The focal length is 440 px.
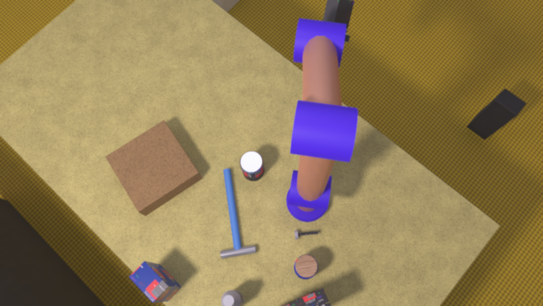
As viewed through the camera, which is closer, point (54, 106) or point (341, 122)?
point (341, 122)

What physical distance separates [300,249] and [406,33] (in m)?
1.56

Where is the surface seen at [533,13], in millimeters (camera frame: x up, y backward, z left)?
(772, -2453, -1454)

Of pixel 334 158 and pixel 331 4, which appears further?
pixel 331 4

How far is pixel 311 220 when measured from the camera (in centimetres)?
139.9

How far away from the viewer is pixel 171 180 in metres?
1.41

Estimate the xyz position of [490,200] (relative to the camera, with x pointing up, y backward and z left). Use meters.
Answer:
(-0.229, -2.152, -1.067)

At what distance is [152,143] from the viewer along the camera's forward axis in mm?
1445

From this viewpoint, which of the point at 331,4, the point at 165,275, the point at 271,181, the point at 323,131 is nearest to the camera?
the point at 323,131

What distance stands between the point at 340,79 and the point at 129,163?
1326 mm

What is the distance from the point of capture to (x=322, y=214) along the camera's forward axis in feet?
4.60

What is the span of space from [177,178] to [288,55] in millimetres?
1248

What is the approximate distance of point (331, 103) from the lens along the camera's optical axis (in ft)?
2.77

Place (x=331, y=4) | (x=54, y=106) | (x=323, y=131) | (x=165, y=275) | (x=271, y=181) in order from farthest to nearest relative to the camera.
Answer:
(x=54, y=106)
(x=271, y=181)
(x=165, y=275)
(x=331, y=4)
(x=323, y=131)

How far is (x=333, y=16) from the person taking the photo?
1.24 metres

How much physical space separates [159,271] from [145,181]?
0.940ft

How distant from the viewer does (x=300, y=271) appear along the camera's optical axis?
4.206ft

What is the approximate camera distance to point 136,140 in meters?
1.45

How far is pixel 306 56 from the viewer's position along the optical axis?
99.1 cm

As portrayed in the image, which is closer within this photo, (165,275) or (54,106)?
(165,275)

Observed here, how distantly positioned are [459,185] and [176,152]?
1.45 metres

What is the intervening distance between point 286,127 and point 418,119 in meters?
1.04

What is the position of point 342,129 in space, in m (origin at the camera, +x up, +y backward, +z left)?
(0.042, -0.790, -0.126)
